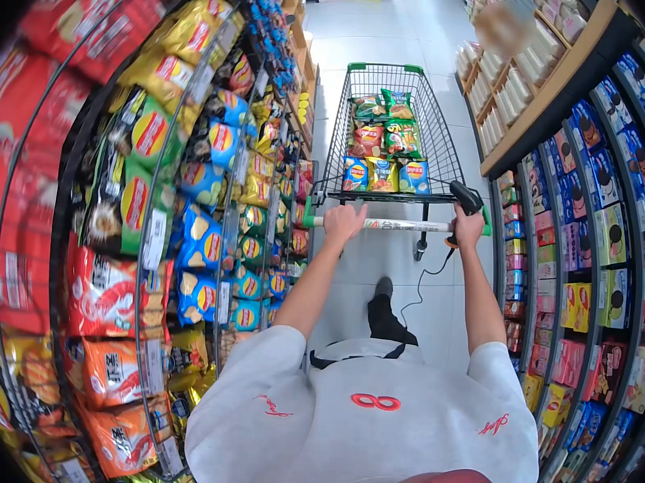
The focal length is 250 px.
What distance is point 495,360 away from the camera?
284 mm

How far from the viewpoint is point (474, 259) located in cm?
48.7

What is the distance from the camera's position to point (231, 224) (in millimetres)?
605

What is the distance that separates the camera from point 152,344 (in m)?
0.319

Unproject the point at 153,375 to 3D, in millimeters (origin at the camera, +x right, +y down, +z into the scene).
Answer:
(-292, 228, 308)

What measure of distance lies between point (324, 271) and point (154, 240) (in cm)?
33.2

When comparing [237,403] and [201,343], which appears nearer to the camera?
[237,403]

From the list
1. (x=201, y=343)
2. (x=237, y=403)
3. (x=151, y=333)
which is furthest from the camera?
(x=201, y=343)

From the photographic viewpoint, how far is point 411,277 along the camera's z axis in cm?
153.1

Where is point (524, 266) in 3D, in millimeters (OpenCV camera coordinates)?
(1271, 153, 1175)

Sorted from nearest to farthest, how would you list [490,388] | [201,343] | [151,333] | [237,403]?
[237,403] → [490,388] → [151,333] → [201,343]

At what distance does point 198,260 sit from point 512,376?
0.649 m

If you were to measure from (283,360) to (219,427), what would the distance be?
15.3 cm

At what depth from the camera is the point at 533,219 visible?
1.030m

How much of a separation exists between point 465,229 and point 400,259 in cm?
104.2

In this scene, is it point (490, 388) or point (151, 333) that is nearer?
point (490, 388)

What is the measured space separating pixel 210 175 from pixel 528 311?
1.636 m

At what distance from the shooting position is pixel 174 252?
50.1 cm

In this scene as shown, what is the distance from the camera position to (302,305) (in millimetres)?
451

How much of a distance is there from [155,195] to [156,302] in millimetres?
179

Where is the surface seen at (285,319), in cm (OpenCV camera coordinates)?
(-6.6, 13.9, 42.9)

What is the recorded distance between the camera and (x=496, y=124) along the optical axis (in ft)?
4.038
